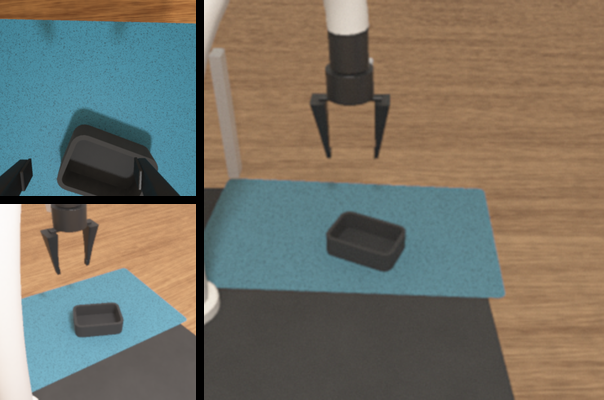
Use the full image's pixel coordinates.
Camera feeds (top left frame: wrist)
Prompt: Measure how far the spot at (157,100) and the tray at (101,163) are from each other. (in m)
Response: Around 0.131 meters.

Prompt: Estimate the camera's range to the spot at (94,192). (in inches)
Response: Around 10.5 inches.

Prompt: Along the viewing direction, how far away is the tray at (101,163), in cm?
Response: Around 28.9 centimeters.

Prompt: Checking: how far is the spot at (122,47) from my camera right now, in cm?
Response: Around 25.2 centimeters.

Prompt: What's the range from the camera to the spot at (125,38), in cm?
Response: Around 25.0 centimeters.

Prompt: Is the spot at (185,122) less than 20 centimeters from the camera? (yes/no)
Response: No.

